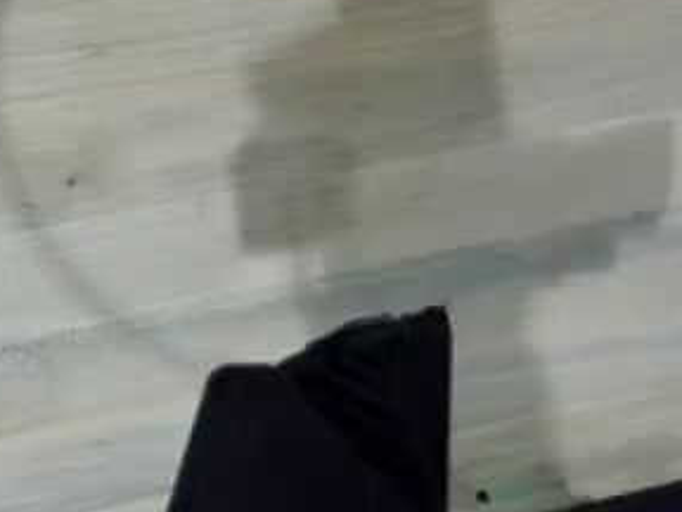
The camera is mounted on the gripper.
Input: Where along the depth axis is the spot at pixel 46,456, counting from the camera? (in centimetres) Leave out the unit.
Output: 41.4
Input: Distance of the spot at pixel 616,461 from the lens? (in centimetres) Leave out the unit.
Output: 43.1
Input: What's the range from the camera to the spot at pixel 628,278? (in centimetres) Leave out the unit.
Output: 40.2
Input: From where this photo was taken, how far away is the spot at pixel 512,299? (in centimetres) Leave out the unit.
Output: 40.2
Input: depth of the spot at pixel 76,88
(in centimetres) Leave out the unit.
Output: 36.7
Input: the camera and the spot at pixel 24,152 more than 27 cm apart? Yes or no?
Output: Yes
